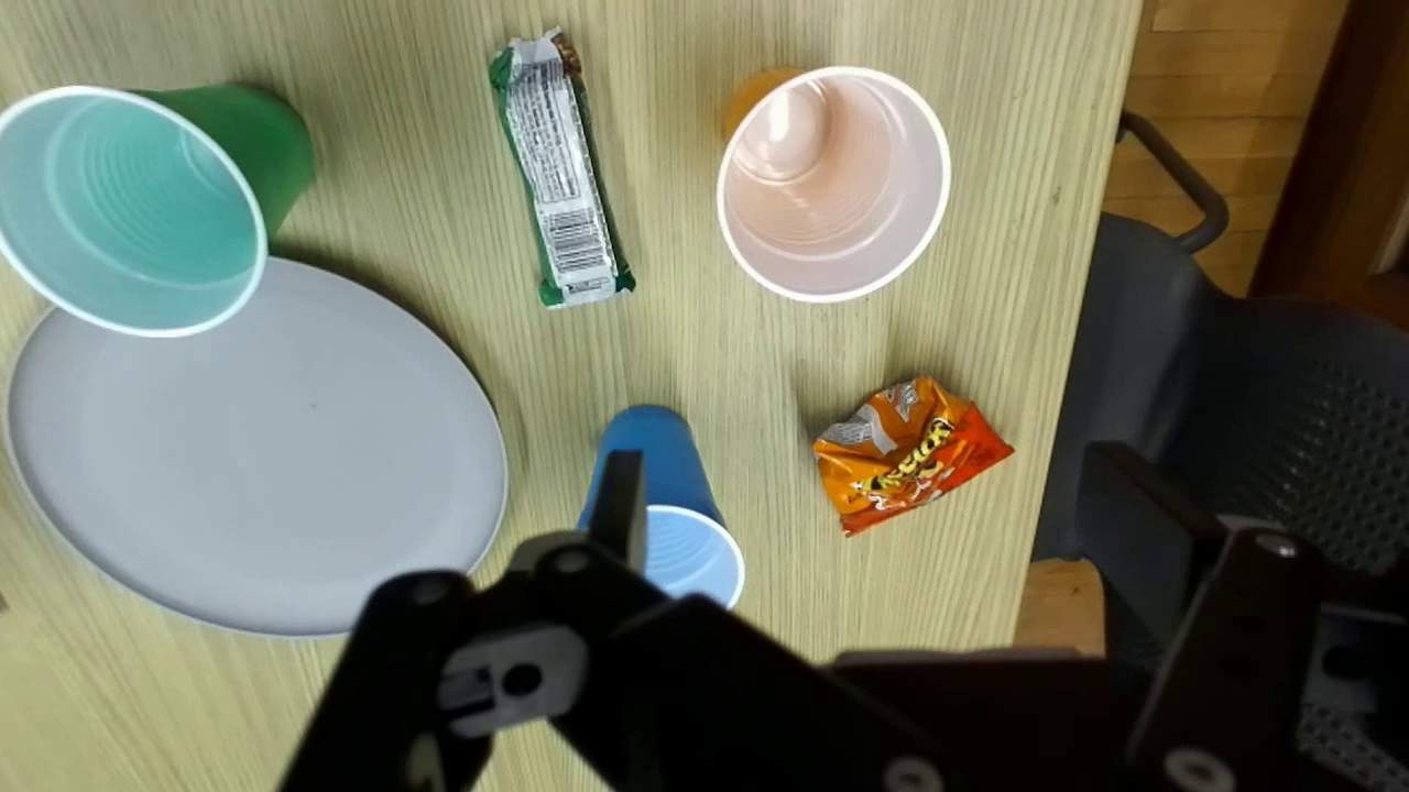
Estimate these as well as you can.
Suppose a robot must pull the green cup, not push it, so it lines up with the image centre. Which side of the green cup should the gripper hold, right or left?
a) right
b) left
a)
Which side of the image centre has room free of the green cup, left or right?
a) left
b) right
b)
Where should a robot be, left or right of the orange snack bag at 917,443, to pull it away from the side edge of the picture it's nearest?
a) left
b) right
a)
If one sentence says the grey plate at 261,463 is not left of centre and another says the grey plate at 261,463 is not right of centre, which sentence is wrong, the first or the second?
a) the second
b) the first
b)
